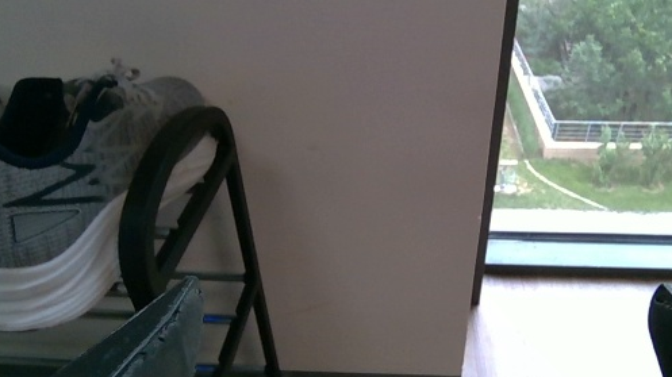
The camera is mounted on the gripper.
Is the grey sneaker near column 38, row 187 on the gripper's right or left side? left
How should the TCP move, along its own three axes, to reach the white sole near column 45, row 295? 20.2 cm left; 14.2 cm down; 15.4 cm forward
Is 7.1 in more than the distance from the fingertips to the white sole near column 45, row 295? no
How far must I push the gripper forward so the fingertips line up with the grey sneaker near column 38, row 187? 17.9 cm
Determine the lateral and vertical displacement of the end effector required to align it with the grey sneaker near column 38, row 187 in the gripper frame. 20.1 cm left; 8.5 cm down
